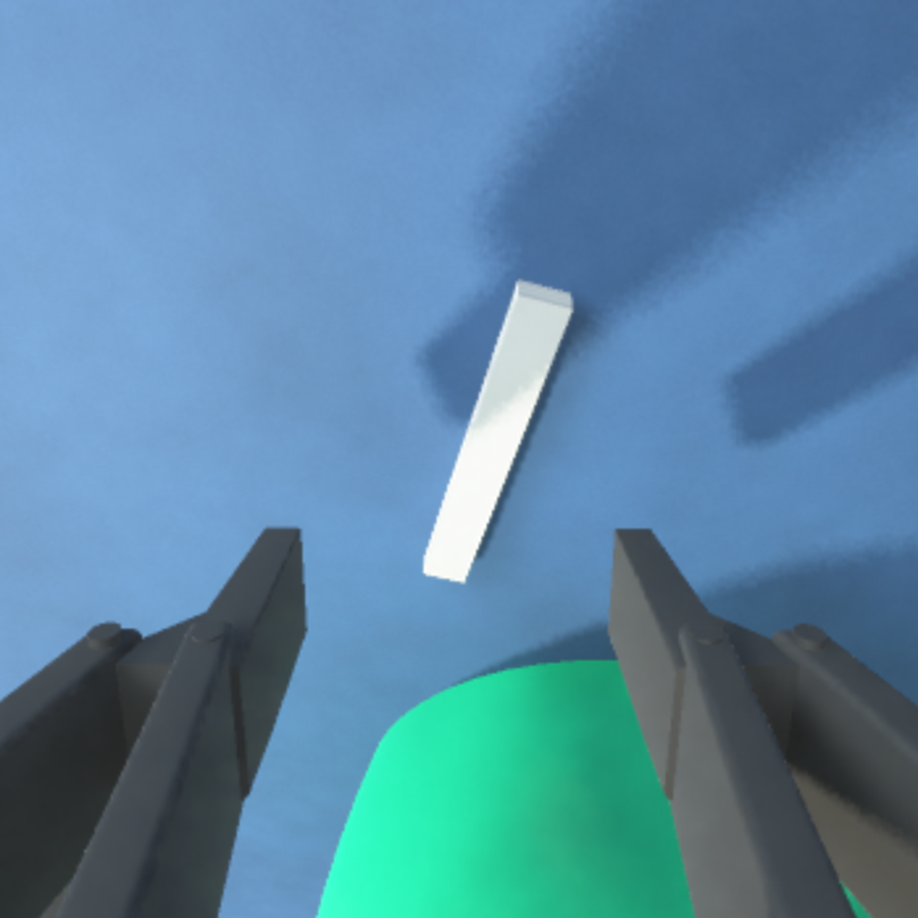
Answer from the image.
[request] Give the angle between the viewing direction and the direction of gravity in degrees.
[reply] approx. 41 degrees
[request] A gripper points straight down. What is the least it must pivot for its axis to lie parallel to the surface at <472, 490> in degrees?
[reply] approx. 90 degrees
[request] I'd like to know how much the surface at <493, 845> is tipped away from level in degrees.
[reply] approx. 85 degrees
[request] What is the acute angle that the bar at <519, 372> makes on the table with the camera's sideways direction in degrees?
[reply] approx. 76 degrees
